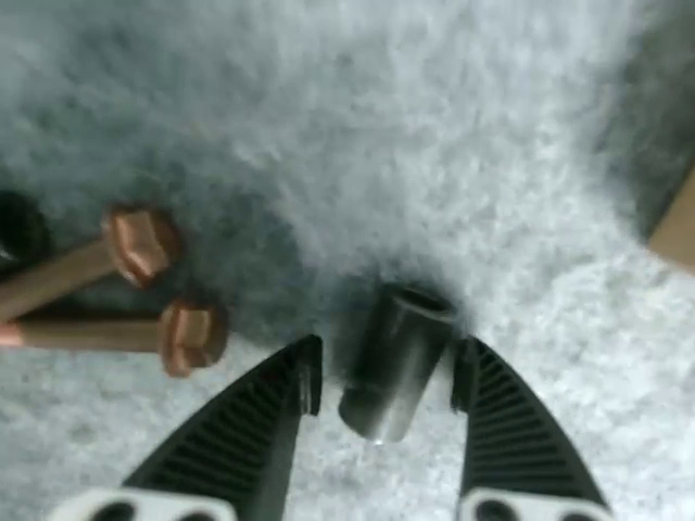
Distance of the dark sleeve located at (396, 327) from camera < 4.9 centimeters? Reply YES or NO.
NO
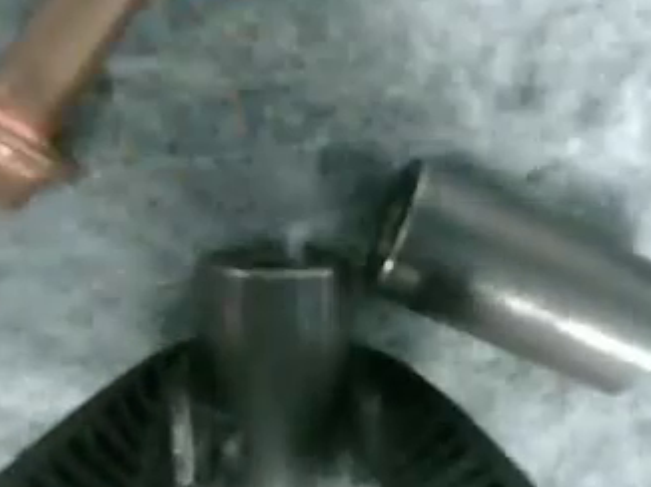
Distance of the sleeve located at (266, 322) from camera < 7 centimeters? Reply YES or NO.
NO
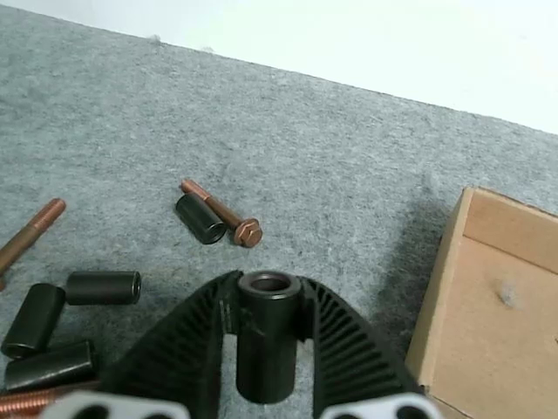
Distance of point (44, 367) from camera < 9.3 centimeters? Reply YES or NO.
NO
